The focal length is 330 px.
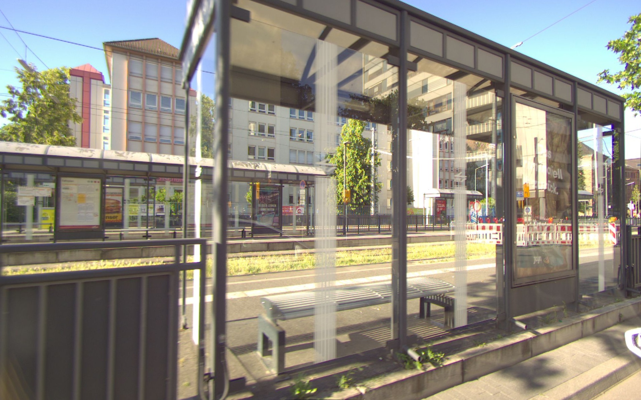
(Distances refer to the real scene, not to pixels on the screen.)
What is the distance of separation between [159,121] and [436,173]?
4315cm

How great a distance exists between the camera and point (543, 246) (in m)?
3.57

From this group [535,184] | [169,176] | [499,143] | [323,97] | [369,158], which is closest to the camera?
[323,97]

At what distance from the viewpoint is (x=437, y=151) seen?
187ft

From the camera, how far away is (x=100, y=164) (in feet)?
34.1

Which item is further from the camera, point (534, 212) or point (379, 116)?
point (379, 116)

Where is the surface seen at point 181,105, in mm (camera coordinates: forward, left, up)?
(3092, 1335, 879)

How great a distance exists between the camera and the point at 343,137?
4410 centimetres

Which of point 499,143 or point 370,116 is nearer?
point 499,143

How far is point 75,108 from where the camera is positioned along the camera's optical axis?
133 feet

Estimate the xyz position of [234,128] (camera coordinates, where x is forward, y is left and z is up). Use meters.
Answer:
(45.33, 12.14, 9.79)

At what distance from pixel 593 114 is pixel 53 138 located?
40213 millimetres

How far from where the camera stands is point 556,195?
3.79 m

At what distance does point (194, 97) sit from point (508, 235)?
3129mm

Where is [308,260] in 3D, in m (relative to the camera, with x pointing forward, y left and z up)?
(9.50, 0.41, -1.62)

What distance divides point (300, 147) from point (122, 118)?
78.2 ft

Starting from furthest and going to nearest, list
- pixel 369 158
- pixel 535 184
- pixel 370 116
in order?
pixel 369 158
pixel 370 116
pixel 535 184

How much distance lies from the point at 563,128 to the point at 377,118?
2.25m

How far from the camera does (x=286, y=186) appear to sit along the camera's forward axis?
4910cm

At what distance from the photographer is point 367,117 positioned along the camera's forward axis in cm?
462

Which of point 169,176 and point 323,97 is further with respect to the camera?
point 169,176

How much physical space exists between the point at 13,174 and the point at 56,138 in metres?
22.4

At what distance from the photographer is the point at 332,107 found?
2.26m
